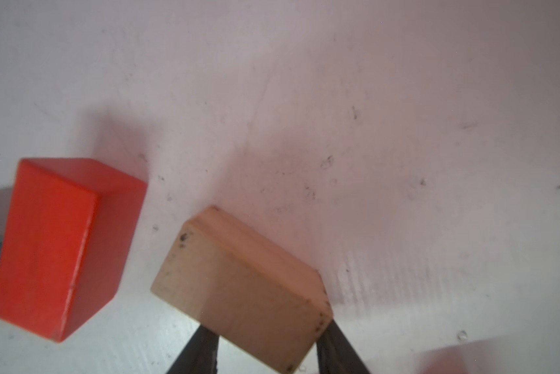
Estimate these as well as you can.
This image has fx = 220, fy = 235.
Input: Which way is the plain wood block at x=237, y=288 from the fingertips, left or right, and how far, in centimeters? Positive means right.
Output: -1.2
